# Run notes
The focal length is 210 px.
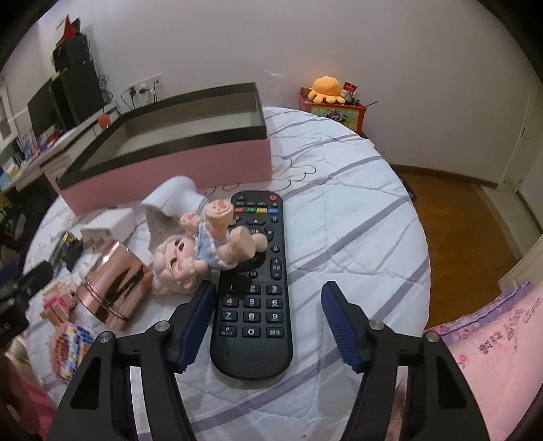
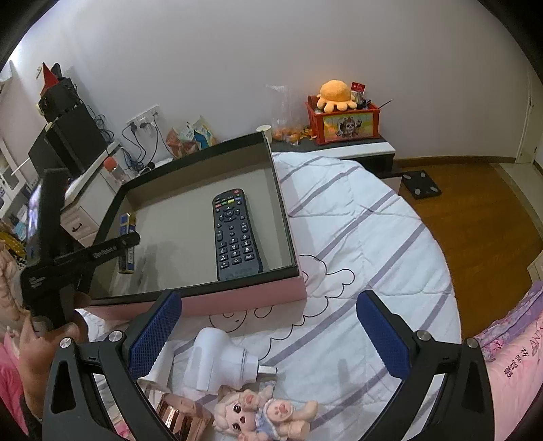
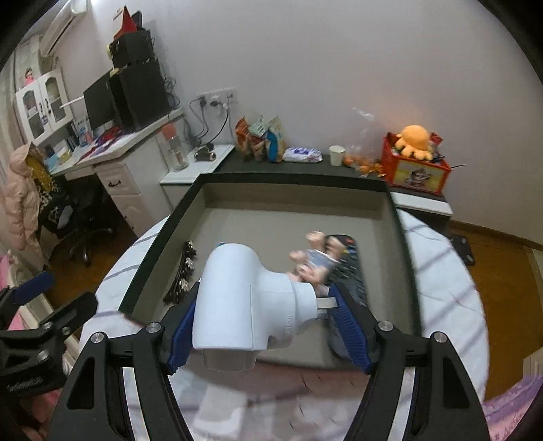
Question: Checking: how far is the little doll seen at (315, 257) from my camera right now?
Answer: 7.4 inches

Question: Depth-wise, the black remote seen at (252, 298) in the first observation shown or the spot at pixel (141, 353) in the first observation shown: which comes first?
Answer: the spot at pixel (141, 353) in the first observation shown

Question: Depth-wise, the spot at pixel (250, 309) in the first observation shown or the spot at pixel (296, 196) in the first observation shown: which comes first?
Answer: the spot at pixel (250, 309) in the first observation shown

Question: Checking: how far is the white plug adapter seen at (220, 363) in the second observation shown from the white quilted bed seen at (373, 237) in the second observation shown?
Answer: 7.3 inches

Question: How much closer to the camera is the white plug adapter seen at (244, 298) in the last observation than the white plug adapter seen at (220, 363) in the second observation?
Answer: 1.9 inches

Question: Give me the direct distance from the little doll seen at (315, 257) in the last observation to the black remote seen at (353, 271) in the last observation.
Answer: 2.3 inches

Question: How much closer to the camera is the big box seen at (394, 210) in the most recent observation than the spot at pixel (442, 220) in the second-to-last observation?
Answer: 27.8 inches

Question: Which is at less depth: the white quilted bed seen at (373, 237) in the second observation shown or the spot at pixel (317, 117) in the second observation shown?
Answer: the white quilted bed seen at (373, 237) in the second observation shown

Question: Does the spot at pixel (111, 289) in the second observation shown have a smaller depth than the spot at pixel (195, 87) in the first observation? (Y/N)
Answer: Y

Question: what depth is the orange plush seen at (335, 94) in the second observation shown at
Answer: 29.5 inches

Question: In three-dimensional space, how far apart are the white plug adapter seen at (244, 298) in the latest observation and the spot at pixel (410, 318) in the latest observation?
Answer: 6.4 inches

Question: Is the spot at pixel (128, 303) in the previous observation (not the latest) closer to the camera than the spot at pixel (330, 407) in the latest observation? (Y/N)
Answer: N

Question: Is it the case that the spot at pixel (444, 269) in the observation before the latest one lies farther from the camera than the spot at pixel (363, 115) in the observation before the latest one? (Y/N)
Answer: N

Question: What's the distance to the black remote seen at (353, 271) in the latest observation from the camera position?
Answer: 8.3 inches

